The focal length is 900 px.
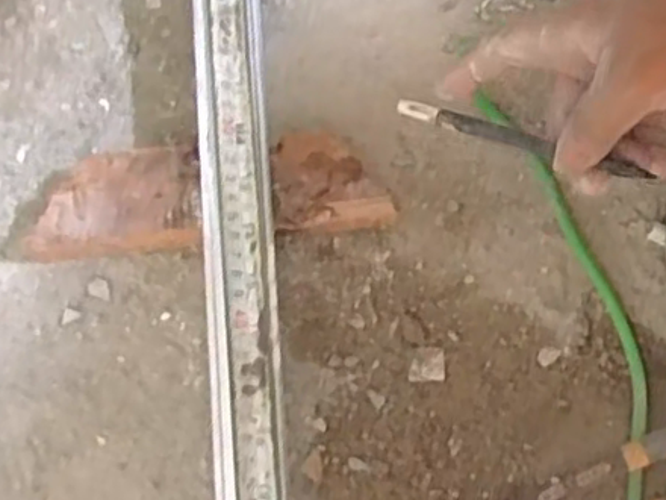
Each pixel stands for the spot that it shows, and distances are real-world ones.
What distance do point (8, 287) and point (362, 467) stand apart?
220 millimetres

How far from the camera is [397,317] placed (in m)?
0.498

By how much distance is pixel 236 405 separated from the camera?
437 mm

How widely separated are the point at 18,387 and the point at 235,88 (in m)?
0.199

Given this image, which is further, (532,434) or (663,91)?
(532,434)

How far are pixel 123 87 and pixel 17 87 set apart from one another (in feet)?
0.208

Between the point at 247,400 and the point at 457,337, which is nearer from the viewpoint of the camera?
the point at 247,400

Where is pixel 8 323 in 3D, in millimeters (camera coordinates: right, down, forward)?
(-179, 40, 500)

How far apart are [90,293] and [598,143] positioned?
28.3cm

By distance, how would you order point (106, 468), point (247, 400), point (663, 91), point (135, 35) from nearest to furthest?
point (663, 91), point (247, 400), point (106, 468), point (135, 35)

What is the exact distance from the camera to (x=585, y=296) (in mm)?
500

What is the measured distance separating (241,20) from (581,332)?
0.819ft

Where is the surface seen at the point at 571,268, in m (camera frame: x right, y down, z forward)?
(0.135, 0.011, 0.505)

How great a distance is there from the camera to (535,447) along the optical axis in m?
0.480

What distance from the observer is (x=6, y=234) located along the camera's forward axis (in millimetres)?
512

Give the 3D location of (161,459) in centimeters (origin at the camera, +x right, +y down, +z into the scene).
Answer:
(-9.1, 11.1, 48.0)

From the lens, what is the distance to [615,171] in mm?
424

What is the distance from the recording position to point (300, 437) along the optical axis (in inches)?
18.99

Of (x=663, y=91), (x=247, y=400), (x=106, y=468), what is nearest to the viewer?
(x=663, y=91)

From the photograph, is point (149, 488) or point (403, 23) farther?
point (403, 23)

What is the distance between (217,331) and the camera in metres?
0.444

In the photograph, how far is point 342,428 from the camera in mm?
485

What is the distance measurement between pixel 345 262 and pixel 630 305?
0.161 m
